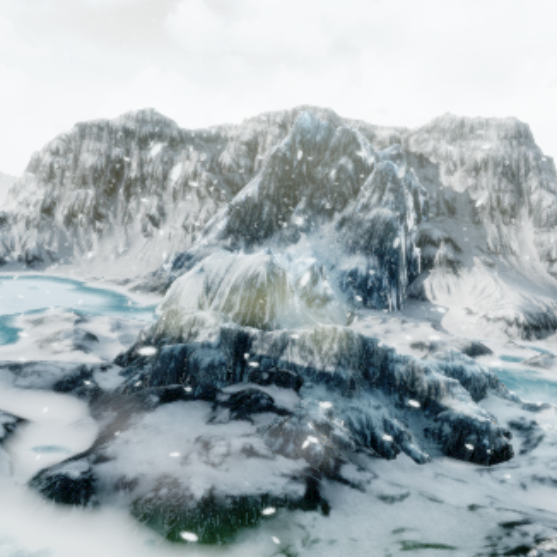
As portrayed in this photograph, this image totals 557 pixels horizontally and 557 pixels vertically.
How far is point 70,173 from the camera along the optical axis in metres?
18.8

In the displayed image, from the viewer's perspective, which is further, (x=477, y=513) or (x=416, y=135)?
(x=416, y=135)

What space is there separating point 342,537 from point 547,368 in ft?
24.6

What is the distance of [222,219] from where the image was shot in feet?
54.5

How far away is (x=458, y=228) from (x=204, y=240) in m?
7.74

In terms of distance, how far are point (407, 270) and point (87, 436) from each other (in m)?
11.4

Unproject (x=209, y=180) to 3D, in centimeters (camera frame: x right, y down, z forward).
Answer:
(-242, -320, 1925)

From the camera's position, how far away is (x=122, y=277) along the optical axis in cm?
1606

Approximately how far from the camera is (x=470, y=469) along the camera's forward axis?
18.9 feet

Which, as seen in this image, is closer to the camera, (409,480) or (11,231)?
(409,480)

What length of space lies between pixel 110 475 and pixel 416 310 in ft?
35.4

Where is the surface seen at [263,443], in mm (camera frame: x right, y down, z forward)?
(-144, 1591, 5066)

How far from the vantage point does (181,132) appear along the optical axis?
20498mm

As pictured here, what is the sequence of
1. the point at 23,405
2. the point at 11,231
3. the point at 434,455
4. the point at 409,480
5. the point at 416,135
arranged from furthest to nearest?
1. the point at 416,135
2. the point at 11,231
3. the point at 23,405
4. the point at 434,455
5. the point at 409,480

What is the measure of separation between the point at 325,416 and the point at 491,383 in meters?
3.31

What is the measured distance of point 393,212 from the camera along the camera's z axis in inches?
621

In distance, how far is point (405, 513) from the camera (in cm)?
464

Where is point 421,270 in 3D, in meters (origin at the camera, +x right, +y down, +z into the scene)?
(3.86, -0.10, 15.58)

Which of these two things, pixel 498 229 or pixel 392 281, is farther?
pixel 498 229

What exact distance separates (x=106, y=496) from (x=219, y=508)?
103cm

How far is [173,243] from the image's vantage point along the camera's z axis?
698 inches

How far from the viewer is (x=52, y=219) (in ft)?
58.0

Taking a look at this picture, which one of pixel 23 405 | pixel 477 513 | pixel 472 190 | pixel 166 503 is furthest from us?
pixel 472 190
